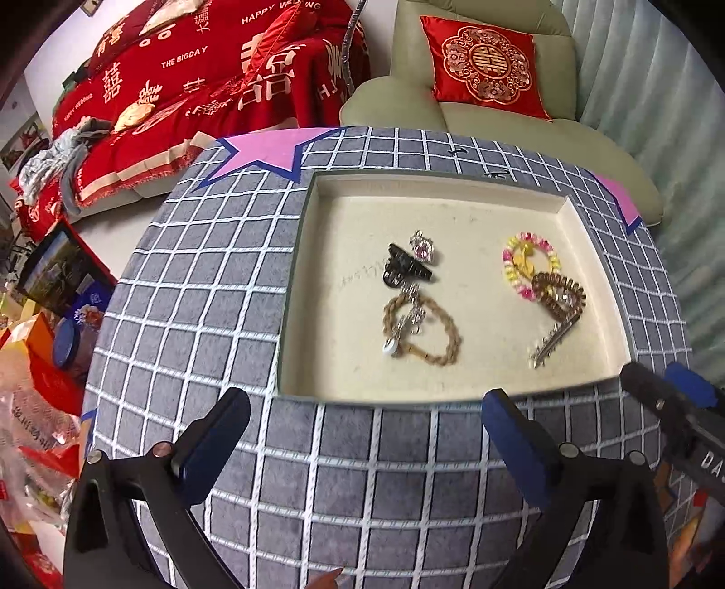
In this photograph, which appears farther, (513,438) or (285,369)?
(285,369)

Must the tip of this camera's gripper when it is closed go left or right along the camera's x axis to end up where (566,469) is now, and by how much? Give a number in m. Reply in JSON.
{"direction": "right", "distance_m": 0.057}

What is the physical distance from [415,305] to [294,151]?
0.903 feet

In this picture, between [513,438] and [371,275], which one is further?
[371,275]

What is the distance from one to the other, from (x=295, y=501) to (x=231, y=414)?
113 millimetres

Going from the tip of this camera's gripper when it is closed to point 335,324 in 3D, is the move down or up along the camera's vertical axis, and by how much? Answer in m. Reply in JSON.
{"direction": "up", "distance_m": 0.024}

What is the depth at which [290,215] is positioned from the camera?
26.6 cm

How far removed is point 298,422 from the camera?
0.179 m

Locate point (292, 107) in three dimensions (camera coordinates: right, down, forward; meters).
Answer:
(-0.211, -0.580, 0.627)

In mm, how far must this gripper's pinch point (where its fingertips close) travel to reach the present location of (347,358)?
67

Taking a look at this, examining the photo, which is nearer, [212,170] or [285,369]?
[285,369]

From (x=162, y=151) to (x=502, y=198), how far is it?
42.88 inches

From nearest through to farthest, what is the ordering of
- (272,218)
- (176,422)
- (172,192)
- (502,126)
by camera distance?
(176,422) → (272,218) → (172,192) → (502,126)

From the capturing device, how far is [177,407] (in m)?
0.180

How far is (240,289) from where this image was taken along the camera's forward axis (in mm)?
228

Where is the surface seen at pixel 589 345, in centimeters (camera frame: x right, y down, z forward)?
(20.7, 3.2, 19.6)

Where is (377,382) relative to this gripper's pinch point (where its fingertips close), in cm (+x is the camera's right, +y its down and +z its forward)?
(0.9, 1.5, 5.9)

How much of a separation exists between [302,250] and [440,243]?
121mm

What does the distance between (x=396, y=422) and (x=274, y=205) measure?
24.3cm

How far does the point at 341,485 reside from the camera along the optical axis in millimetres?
159

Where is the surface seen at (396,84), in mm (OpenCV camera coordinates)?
(84, -610, 571)

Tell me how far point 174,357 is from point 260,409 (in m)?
0.096

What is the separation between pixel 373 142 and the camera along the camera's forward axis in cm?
33.2

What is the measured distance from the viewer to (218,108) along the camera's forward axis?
634 millimetres

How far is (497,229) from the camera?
0.828 ft

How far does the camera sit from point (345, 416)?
0.181 meters

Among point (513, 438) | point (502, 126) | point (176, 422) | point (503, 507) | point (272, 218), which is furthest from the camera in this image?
point (502, 126)
